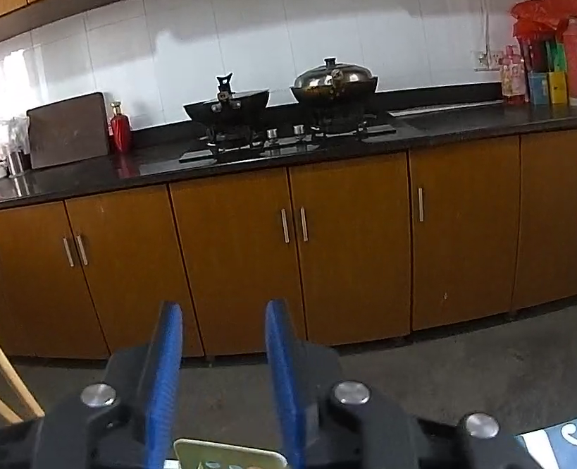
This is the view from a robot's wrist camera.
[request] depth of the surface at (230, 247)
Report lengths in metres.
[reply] Along the camera's viewing axis, the surface at (230, 247) is 1.385 metres out.
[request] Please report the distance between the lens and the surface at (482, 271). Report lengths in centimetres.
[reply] The distance between the lens and the surface at (482, 271) is 143.3 centimetres.
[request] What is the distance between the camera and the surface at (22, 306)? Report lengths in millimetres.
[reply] Looking through the camera, the surface at (22, 306) is about 1472 millimetres away.
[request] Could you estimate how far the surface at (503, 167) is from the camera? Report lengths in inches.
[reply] The surface at (503, 167) sits 51.2 inches from the camera.
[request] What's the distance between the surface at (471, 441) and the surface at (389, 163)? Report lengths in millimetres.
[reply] From the surface at (471, 441) to the surface at (389, 163) it is 1277 millimetres.
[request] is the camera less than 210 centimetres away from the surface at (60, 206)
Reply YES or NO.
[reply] YES
